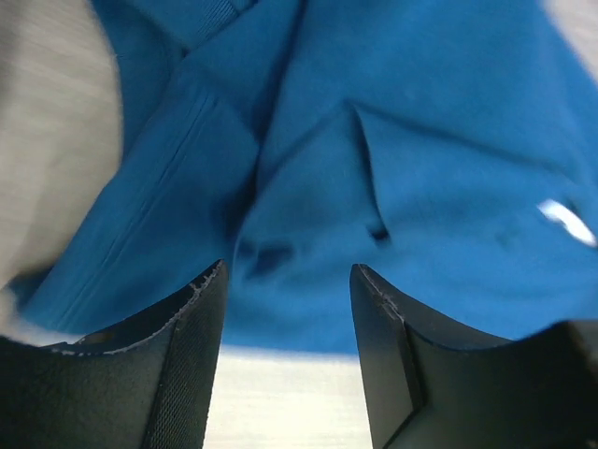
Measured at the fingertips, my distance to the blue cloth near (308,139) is 0.058m.
